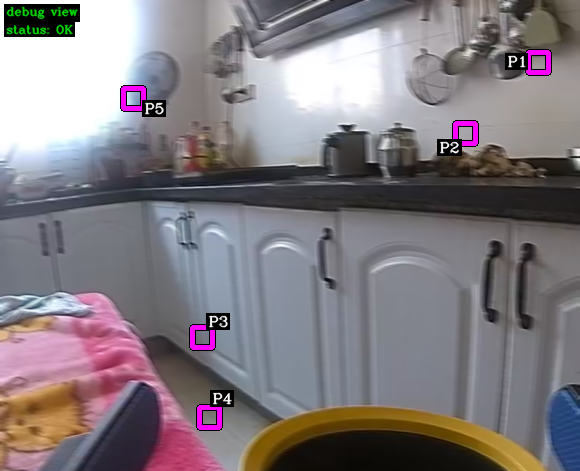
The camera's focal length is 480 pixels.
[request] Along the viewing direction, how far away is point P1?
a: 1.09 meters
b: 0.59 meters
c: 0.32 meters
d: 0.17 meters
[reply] a
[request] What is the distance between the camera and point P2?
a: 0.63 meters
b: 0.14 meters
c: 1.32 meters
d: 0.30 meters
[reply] c
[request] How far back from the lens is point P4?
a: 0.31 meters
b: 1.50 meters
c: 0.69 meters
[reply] b
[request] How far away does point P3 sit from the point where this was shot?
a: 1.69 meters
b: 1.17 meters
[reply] a
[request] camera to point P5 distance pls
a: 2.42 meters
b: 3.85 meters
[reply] a
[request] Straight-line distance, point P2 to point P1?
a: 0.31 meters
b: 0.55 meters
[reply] a
